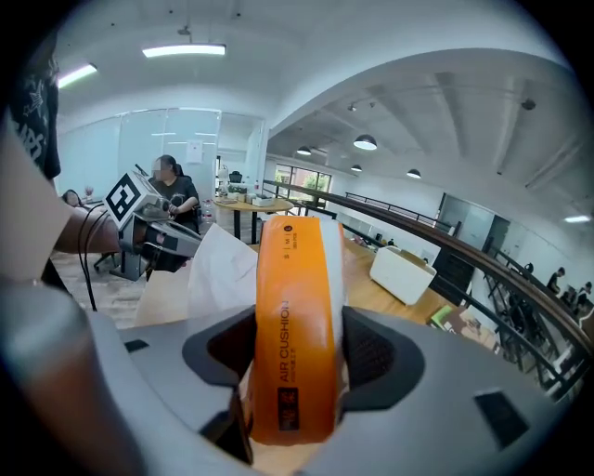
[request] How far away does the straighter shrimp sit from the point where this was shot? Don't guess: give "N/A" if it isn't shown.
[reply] N/A
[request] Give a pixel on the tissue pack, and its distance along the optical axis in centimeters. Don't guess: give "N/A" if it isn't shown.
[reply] (291, 316), 7.3 cm
